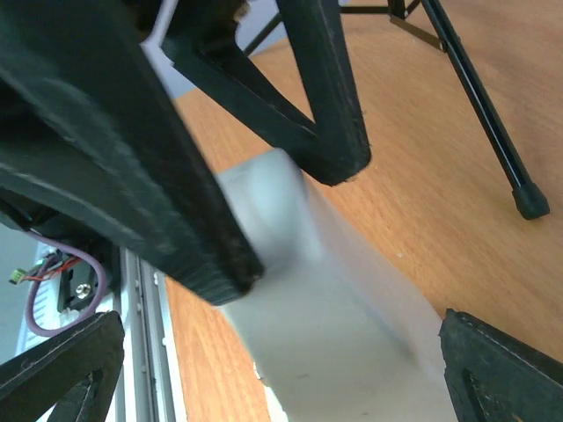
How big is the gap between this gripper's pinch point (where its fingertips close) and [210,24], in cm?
9.0

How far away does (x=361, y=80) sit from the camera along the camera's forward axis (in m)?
0.432

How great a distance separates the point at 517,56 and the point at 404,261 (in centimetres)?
26.9

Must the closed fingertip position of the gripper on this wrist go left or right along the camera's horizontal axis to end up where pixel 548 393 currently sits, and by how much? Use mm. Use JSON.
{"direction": "right", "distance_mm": 45}

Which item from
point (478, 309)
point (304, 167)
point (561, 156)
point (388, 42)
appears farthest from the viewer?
point (388, 42)

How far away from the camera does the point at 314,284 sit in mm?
75

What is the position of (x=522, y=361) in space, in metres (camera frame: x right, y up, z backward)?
(0.046, -0.029, -0.064)

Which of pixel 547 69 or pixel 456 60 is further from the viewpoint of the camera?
pixel 547 69

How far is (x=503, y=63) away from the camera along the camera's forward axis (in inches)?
14.25

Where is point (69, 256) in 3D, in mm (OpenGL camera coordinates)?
(-234, -54, -384)

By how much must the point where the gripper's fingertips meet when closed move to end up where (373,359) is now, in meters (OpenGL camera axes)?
(0.026, -0.008, -0.001)

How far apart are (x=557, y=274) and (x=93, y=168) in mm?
275

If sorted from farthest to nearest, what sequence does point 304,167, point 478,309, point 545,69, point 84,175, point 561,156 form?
point 545,69 → point 561,156 → point 478,309 → point 304,167 → point 84,175

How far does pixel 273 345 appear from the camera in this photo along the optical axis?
3.30 inches

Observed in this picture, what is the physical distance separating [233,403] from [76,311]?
203 mm

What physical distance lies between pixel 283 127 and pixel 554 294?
22.6cm

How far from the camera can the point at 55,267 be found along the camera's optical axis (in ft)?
1.247

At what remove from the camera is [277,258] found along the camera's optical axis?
0.071 m

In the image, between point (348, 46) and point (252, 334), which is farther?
point (348, 46)

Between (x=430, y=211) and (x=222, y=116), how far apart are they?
12.74 inches

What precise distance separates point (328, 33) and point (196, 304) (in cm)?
27.9

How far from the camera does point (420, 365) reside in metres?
0.109

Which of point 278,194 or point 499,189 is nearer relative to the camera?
point 278,194

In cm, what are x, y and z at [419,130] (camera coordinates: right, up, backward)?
(14.1, 7.8, -34.6)

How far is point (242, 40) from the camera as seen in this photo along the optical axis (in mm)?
615

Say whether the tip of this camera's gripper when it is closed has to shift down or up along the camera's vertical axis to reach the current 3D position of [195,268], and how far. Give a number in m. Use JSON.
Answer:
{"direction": "up", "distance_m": 0.024}

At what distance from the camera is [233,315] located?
7.5 cm
